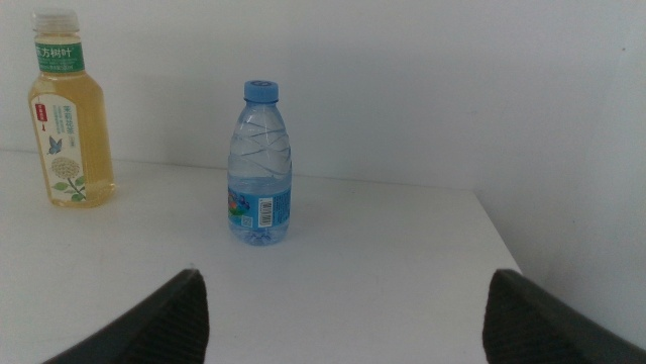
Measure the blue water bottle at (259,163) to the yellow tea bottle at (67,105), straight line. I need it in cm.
20.5

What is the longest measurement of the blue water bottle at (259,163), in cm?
16.8

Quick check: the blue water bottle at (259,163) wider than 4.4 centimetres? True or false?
True.

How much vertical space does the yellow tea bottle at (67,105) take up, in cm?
19.8

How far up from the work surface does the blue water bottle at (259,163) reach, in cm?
16.3

